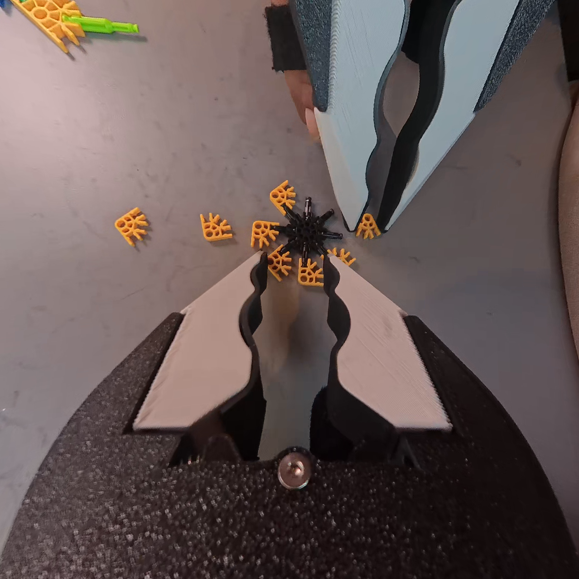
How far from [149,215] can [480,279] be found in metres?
0.194

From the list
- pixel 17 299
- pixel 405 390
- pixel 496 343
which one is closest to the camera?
pixel 405 390

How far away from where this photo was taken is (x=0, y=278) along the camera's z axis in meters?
0.143

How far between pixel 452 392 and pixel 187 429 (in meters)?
0.063

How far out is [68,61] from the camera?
0.162 m

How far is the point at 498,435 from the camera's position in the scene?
6.0 centimetres

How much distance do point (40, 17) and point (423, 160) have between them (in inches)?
8.57

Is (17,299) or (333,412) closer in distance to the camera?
(333,412)

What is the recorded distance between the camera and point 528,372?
0.166 meters

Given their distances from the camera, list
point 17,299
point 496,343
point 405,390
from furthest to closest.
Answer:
point 496,343 → point 17,299 → point 405,390

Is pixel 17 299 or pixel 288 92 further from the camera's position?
pixel 288 92

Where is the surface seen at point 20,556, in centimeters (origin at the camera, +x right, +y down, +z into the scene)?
(-4.1, 4.1, 4.6)

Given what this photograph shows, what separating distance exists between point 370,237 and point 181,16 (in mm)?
174

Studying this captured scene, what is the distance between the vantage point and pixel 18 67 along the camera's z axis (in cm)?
15.9

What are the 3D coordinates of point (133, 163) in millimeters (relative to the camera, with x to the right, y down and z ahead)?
(-84, -68, 158)

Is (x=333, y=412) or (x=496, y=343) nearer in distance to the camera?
(x=333, y=412)

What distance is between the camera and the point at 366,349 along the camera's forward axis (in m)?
0.082

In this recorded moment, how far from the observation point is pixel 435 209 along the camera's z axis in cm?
17.5

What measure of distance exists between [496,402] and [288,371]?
0.099 m

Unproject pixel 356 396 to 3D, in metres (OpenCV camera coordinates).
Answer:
(0.016, 0.026, 0.069)

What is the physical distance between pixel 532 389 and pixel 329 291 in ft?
0.463

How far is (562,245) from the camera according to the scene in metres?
0.176

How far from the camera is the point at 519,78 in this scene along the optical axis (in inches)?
7.82
